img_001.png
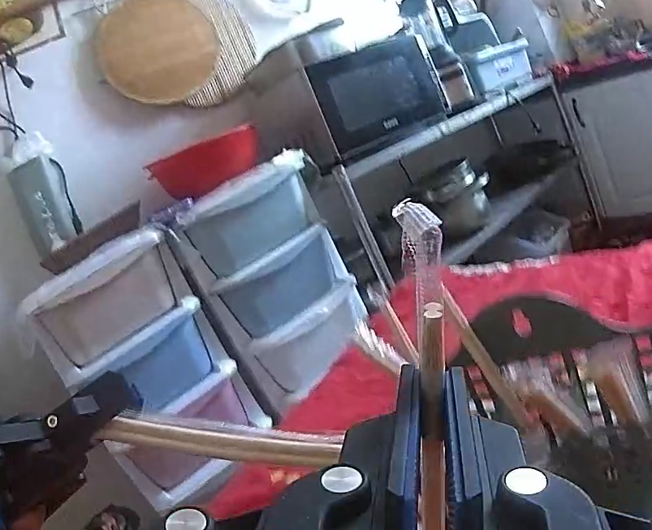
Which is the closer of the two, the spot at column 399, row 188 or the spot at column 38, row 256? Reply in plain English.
The spot at column 38, row 256 is nearer.
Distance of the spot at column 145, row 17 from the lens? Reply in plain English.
49.8 in or so.
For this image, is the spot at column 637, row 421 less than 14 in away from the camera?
Yes
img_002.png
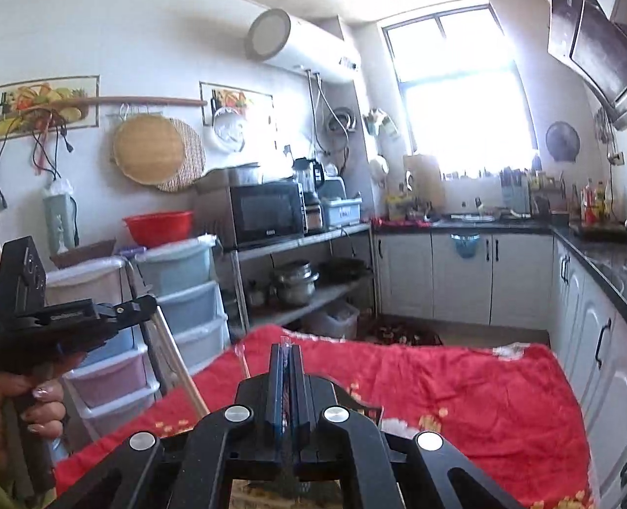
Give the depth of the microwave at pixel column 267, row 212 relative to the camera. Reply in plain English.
Approximately 52.9 in.
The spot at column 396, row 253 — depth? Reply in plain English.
That's 79.9 in.
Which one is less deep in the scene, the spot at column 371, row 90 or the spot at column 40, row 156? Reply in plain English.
That would be the spot at column 40, row 156.
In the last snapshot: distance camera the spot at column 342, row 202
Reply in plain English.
It's 75.0 in away.
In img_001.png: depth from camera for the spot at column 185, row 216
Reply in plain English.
It's 40.1 in away.
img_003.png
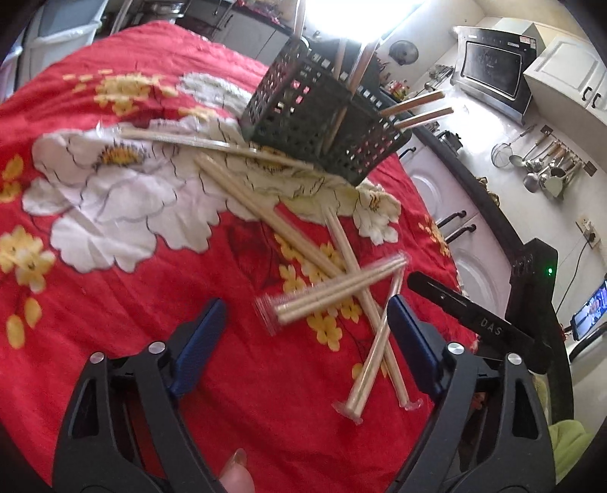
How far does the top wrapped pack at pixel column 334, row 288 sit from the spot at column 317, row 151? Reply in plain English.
My estimate is 6.4 in.
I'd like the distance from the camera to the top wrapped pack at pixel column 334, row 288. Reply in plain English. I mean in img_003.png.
6.3 in, roughly.
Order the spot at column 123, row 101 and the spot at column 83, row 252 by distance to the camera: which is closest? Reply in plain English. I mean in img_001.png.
The spot at column 83, row 252.
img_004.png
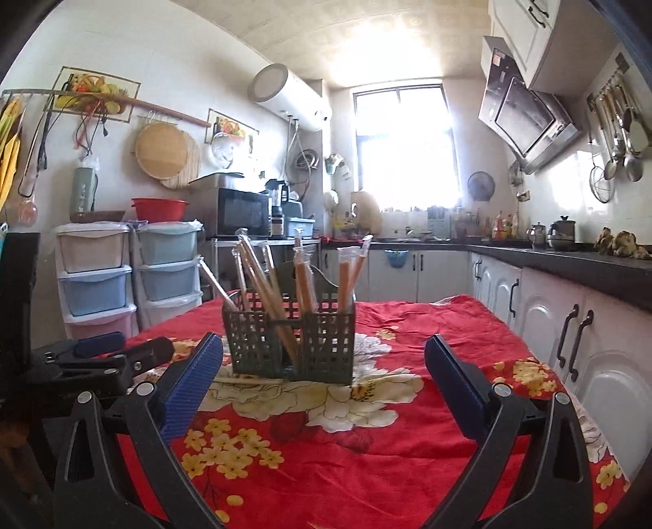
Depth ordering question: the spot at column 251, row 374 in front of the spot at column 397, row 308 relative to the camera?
Yes
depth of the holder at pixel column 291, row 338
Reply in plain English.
Close to 12.3 in.
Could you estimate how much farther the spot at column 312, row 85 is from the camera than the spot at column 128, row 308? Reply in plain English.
Approximately 61.5 in.
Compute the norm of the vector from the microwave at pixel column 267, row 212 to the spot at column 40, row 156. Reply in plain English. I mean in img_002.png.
I'd say 42.5 in.
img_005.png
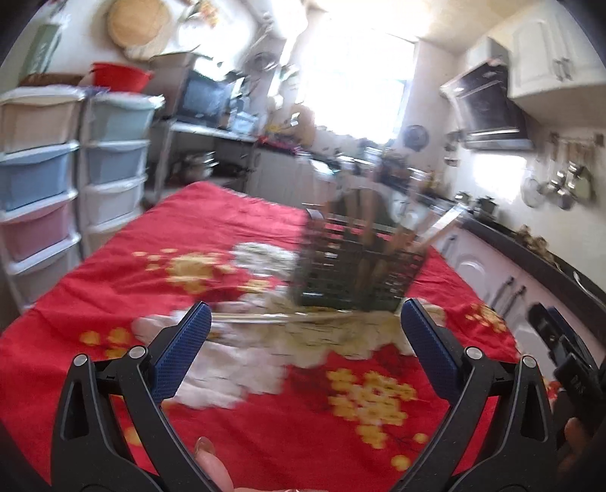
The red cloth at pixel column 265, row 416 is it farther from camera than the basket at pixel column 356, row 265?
No
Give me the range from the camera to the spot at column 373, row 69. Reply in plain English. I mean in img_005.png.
Looks like 82.4 in.
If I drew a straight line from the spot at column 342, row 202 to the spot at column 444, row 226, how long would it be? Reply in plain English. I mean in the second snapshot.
Just about 26.2 in.
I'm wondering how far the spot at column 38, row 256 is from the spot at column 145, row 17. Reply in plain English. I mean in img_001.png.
I get 28.4 in.
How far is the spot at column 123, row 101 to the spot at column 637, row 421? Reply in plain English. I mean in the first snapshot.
It comes to 54.8 in.
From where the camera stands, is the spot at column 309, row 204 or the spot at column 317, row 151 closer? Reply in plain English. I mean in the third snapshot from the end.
The spot at column 309, row 204 is nearer the lens.
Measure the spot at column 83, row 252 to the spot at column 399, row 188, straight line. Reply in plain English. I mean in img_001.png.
About 44.5 in.
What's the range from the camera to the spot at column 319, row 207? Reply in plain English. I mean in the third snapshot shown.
That's 8.8 in.
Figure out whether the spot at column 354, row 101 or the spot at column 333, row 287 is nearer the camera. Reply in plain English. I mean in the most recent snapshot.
The spot at column 333, row 287, I think.
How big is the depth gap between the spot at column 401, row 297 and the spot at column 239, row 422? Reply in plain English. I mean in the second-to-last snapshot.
It's 68.8 in deeper.
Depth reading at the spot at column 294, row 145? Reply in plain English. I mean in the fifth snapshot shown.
Approximately 87.1 in.
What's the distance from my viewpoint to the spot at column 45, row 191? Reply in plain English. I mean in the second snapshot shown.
Estimated at 32.5 in.
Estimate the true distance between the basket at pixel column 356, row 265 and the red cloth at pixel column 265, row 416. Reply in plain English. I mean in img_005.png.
It's about 7.9 in.
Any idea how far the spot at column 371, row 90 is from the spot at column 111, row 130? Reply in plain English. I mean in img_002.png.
It's about 85.5 in.
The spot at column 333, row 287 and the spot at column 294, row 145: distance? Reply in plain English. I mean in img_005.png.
About 85.7 in apart.
